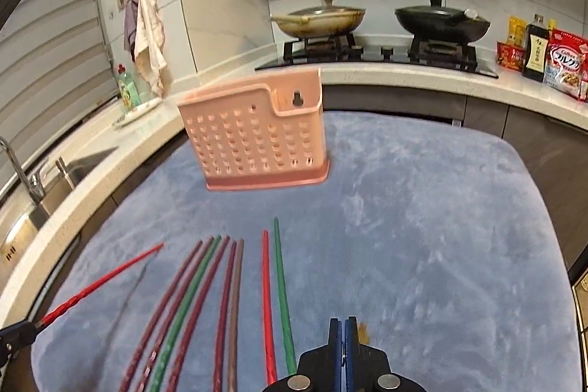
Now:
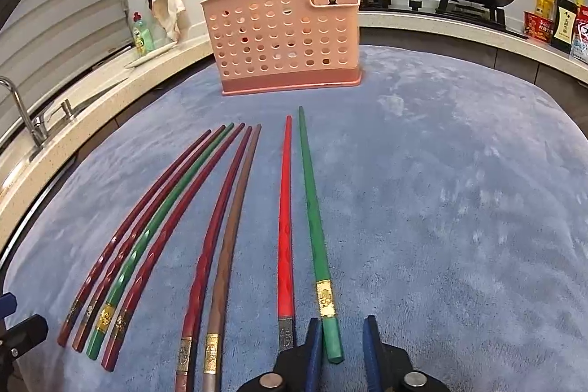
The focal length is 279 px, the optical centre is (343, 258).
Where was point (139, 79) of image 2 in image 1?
[129, 155]
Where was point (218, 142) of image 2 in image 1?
[209, 258]
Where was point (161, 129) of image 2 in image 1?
[157, 226]
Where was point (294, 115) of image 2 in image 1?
[270, 228]
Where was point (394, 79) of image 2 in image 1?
[359, 168]
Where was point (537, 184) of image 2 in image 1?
[472, 285]
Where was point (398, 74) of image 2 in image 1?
[364, 159]
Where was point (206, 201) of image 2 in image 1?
[209, 321]
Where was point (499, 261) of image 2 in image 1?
[420, 369]
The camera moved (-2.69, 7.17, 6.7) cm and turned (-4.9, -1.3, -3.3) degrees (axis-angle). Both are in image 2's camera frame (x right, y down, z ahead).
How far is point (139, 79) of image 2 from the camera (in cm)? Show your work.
Match in image 1: (129, 155)
Lens distortion: too large to triangulate
Estimated depth ~ 33.7 cm
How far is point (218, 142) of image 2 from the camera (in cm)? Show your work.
Match in image 1: (209, 258)
Lens distortion: too large to triangulate
Estimated depth ~ 22.2 cm
